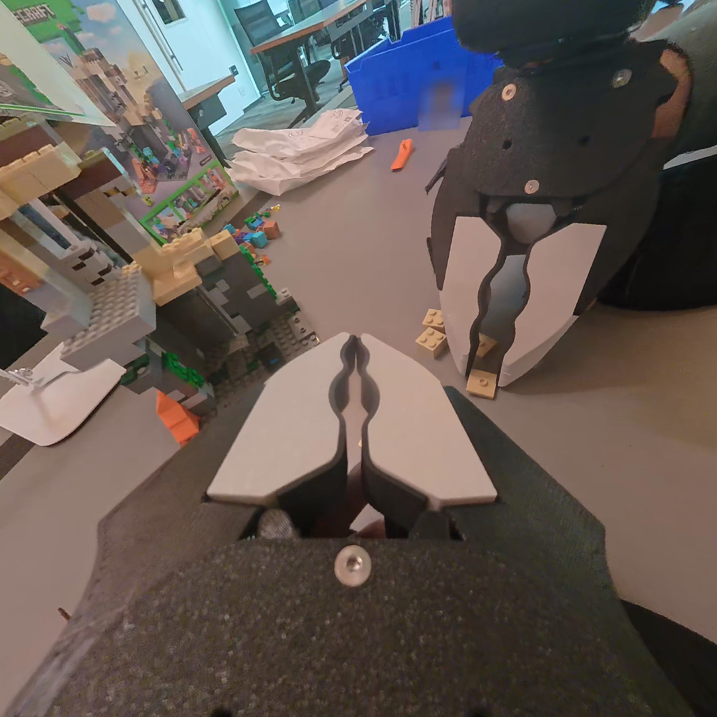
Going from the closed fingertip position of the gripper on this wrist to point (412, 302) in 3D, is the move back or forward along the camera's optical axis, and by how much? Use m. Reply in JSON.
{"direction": "forward", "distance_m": 0.110}

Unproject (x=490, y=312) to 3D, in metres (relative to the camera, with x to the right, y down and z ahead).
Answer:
(0.098, -0.034, 0.224)

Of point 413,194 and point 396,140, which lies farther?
point 396,140

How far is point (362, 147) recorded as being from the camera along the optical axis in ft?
1.631

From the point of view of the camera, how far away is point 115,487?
0.740 feet

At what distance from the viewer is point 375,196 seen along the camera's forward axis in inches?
15.38

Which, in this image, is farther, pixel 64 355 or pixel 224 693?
pixel 64 355

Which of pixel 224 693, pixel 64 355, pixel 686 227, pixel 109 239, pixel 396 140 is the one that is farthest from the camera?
pixel 396 140

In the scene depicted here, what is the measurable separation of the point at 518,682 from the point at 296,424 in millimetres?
61

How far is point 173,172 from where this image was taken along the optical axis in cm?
45.2

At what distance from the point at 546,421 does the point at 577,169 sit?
12.3 centimetres

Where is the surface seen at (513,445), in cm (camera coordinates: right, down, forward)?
(3.9, 2.2, 7.6)

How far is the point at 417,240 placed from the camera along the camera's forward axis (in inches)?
12.01

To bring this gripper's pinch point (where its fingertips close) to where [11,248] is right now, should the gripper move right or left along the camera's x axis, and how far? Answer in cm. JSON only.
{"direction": "left", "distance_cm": 18.0}

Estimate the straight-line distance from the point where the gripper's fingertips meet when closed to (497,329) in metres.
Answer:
0.122

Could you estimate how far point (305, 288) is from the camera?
1.019ft

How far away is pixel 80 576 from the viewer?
0.624 ft

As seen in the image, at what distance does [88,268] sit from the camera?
0.656 feet

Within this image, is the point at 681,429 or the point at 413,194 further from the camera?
the point at 413,194

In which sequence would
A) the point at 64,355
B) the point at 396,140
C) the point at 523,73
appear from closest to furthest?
the point at 523,73 → the point at 64,355 → the point at 396,140

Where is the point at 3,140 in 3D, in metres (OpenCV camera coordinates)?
(-0.178, -0.109, 0.151)

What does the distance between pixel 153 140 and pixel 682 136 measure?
568mm

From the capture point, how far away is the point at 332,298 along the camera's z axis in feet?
0.948

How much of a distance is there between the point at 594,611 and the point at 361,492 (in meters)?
0.135

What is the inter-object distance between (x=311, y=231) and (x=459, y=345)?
280 mm

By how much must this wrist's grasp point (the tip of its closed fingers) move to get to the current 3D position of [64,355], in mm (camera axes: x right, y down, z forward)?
(-164, 8, 25)

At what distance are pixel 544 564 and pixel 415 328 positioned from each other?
19.2cm
